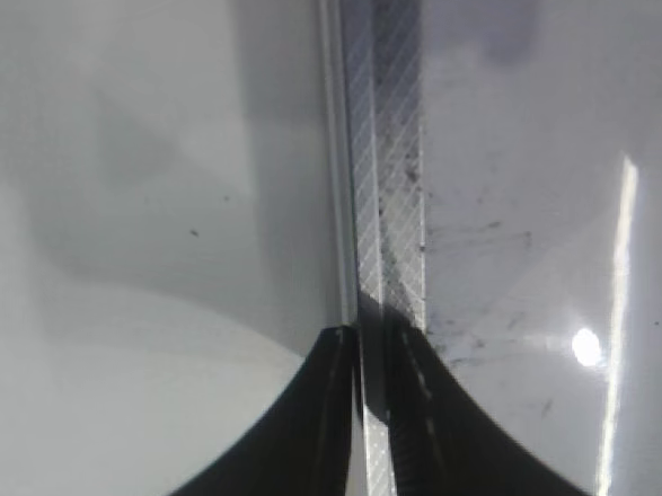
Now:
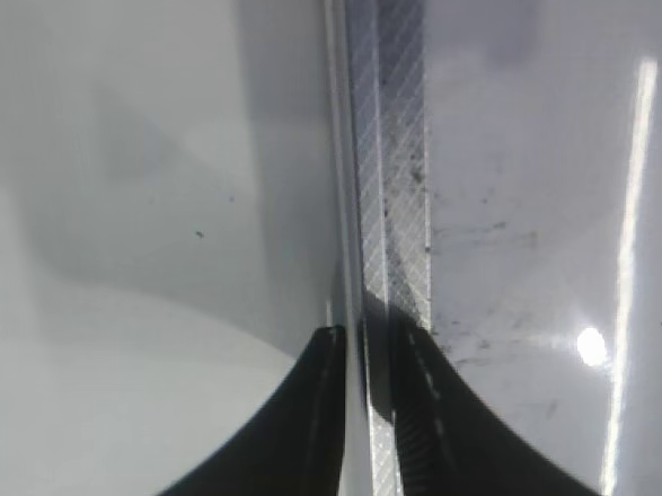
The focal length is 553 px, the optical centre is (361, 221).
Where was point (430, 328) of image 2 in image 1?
[424, 328]
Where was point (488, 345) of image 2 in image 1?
[483, 345]
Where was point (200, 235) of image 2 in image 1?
[195, 233]
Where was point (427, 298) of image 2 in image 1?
[422, 297]
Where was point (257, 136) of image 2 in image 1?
[252, 137]
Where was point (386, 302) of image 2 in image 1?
[380, 302]
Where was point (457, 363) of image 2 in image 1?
[451, 362]
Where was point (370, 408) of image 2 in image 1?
[365, 407]
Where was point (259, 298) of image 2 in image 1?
[255, 296]
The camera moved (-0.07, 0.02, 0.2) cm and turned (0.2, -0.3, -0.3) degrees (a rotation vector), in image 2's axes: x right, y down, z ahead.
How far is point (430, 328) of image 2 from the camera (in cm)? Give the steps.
Same point in image 1: (424, 328)
Lens distortion: small
Corrected for the turn = (424, 328) rotated by (-0.2, 0.3, 0.3) degrees = (426, 330)
Disparity in x = 426 − 430 = -4 px, too small to triangulate
Depth ≈ 12.1 cm
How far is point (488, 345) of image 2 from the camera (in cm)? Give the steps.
Same point in image 1: (483, 345)
Lens distortion: small
Corrected for the turn = (483, 345) rotated by (-0.2, 0.3, 0.3) degrees = (485, 348)
Disparity in x = 485 − 488 = -3 px, too small to triangulate
Depth ≈ 12.7 cm
